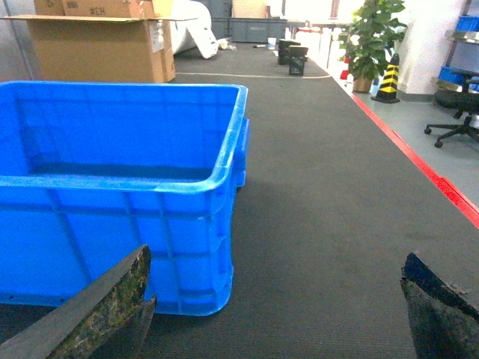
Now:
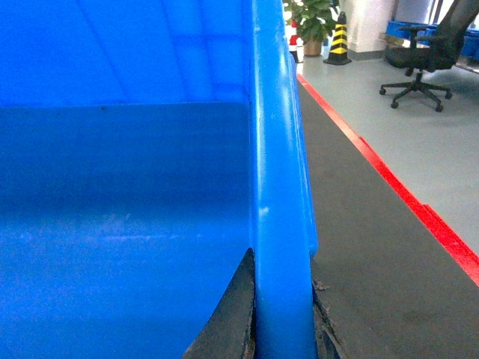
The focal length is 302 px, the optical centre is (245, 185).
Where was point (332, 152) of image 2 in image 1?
[365, 139]
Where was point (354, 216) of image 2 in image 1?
[376, 176]
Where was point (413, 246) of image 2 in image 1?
[425, 199]
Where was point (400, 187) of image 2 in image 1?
[422, 165]
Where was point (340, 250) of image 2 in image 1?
[360, 193]
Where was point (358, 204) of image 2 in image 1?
[382, 170]
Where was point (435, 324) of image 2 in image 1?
[432, 242]
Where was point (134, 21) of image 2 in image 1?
out of view
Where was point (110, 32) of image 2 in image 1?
out of view
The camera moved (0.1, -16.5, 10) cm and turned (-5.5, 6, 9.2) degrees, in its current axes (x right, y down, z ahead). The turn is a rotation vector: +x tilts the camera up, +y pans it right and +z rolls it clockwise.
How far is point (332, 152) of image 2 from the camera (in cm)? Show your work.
Match in image 1: (365, 139)
Lens distortion: small
Without the rotation = (365, 139) rotated by (5.5, -6, -9.2) degrees = (321, 95)
Parallax in y = 95 − 152 = -57 px
Pixels from centre = 95 − 185 = -90 px
Depth = (focal length × move down − pixels from centre × move ahead) ÷ parallax = (302 × (-16.5) − (-90) × 10) ÷ (-57) = (-4983 − (-900)) ÷ (-57) = -4083 ÷ (-57) = 71.6 cm
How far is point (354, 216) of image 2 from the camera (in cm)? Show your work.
Match in image 1: (376, 176)
Lens distortion: small
Without the rotation = (376, 176) rotated by (5.5, -6, -9.2) degrees = (336, 130)
Parallax in y = 130 − 216 = -86 px
Pixels from centre = 130 − 185 = -55 px
Depth = (focal length × move down − pixels from centre × move ahead) ÷ parallax = (302 × (-16.5) − (-55) × 10) ÷ (-86) = (-4983 − (-550)) ÷ (-86) = -4433 ÷ (-86) = 51.5 cm
